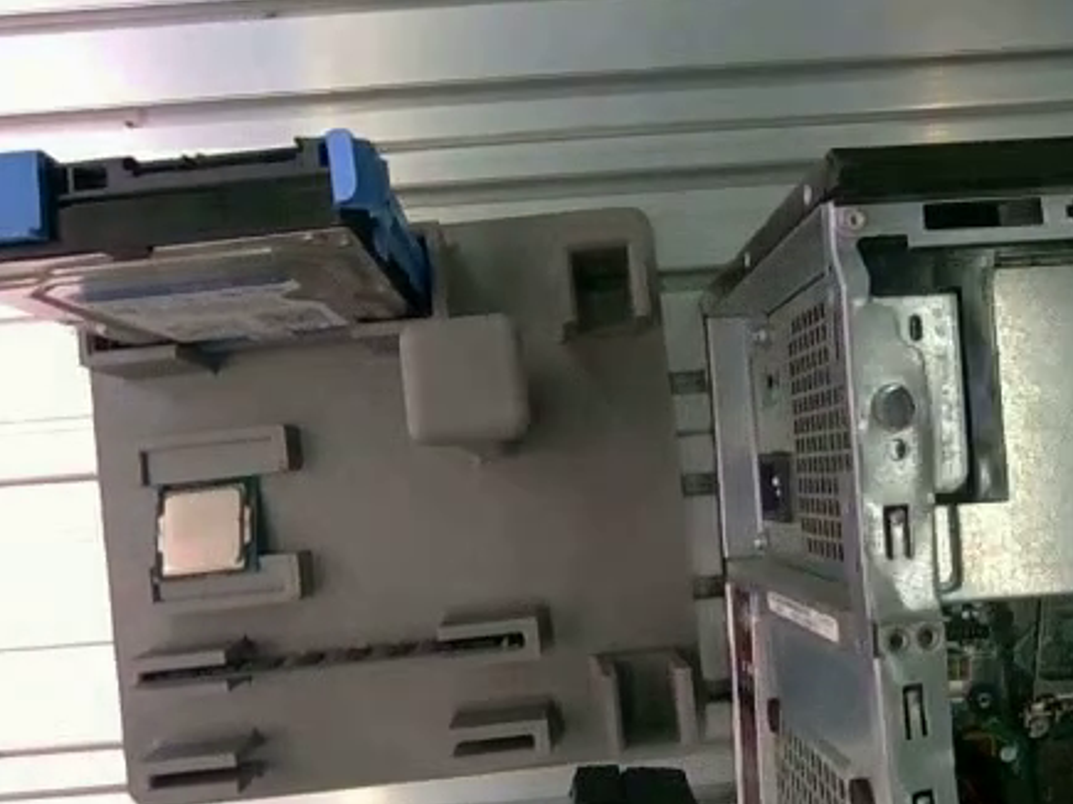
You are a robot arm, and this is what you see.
How wide is the small square chip at (203, 533), for grasping purposes in centimeters? Answer: Around 3.3 centimetres across.
Of the holder at (371, 548) and the disk at (149, 240), which one is farther from the camera? Answer: The holder is the more distant one.
